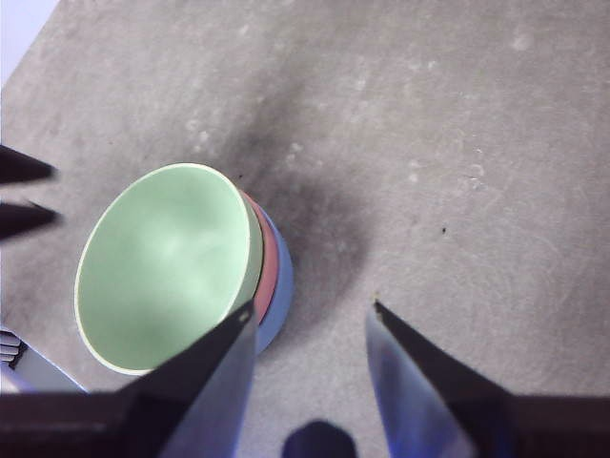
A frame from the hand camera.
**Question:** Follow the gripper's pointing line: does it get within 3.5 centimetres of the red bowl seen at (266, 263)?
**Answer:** No

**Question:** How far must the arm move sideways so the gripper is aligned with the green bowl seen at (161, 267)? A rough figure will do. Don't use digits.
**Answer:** Thirteen centimetres left

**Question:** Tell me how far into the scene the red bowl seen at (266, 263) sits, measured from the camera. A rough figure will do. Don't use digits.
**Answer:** Twenty-nine centimetres

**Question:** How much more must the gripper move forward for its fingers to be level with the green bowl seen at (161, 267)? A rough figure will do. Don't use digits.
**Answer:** Twenty-one centimetres

